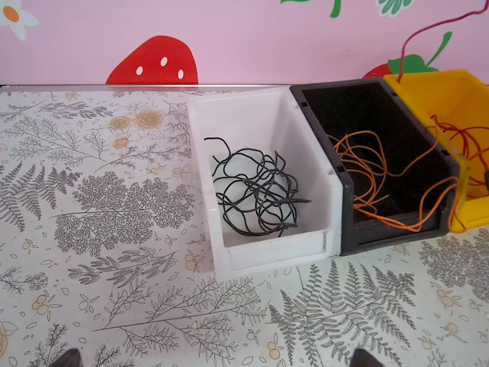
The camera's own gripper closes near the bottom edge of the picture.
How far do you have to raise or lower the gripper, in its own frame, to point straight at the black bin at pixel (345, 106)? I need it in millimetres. You'd move 42mm up.
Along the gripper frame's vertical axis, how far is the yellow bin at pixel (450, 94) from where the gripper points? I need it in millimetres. It's 53mm up in the gripper's frame.
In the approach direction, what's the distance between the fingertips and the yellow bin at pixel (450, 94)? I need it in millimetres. 315mm ahead.
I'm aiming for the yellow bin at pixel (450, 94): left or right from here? I'm going with right.
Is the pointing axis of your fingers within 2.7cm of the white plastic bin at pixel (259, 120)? nope
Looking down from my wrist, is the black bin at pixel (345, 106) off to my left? nope
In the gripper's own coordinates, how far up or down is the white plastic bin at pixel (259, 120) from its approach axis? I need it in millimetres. The gripper should go 30mm up.
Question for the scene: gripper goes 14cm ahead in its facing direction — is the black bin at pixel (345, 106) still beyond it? yep
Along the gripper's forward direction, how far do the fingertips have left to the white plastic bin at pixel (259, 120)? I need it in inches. Approx. 10.8in.
